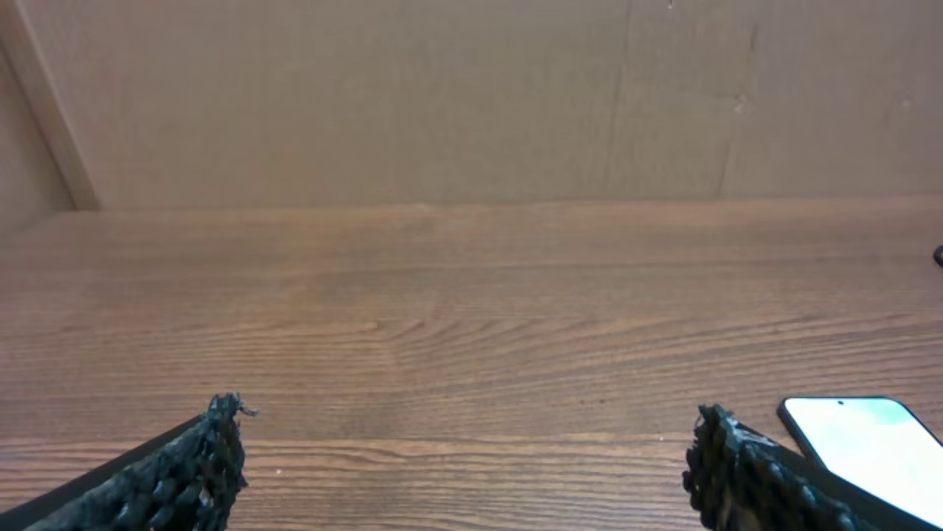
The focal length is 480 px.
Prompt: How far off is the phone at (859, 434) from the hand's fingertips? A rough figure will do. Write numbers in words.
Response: Three hundred twelve millimetres

